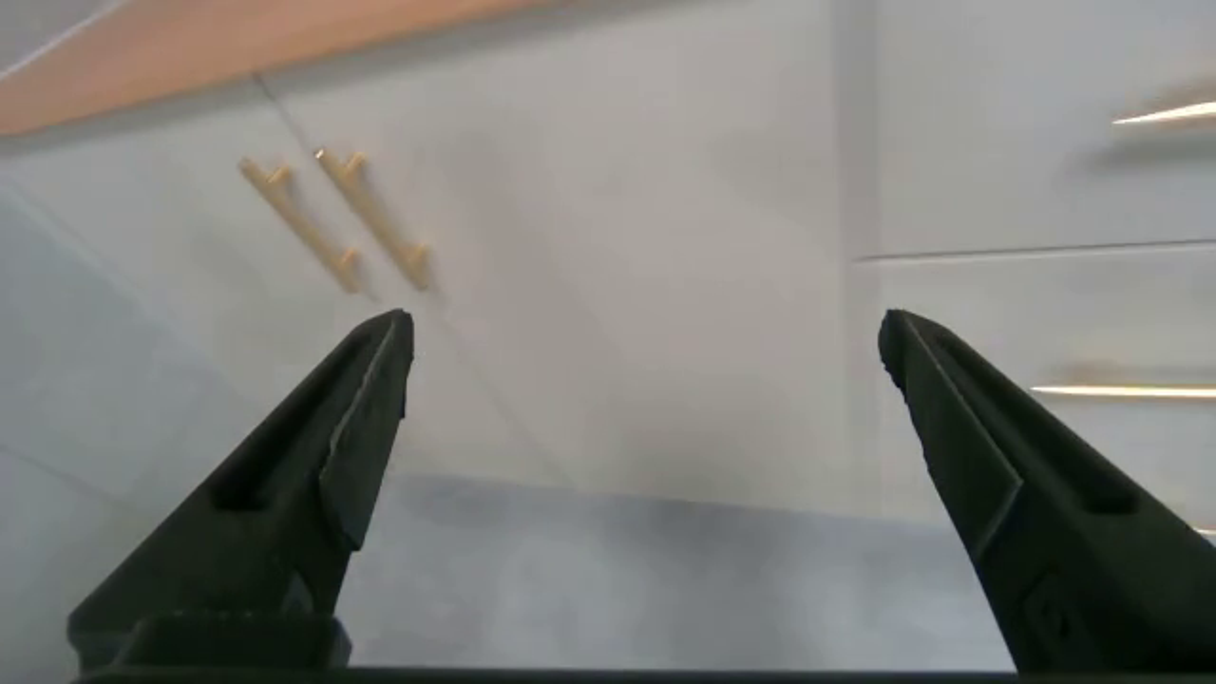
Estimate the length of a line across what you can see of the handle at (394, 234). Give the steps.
Actual size ~ 12.1 cm
Opposite edges: (344, 164), (428, 281)
Size in the image = sqrt((428 - 344)**2 + (281 - 164)**2) = 144 px
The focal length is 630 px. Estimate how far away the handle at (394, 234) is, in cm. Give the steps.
Distance = focal length * actual size / size in the image = 630 * 12.1 / 144 = 52.9 cm
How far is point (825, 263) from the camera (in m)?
0.429
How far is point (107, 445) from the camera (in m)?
0.749
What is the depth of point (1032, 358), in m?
0.440
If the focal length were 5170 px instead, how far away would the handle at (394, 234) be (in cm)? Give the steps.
Distance = focal length * actual size / size in the image = 5170 * 12.1 / 144 = 434.4 cm
